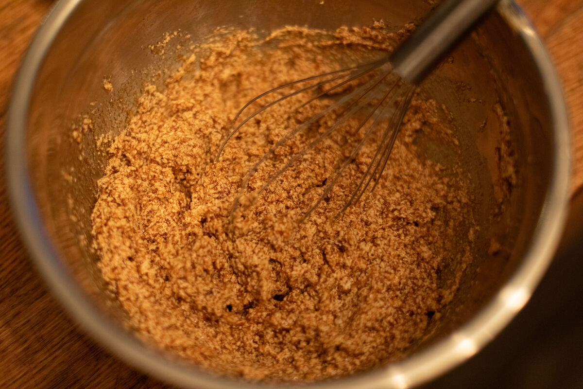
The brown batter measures 0.17 m across.
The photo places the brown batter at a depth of 0.26 m.
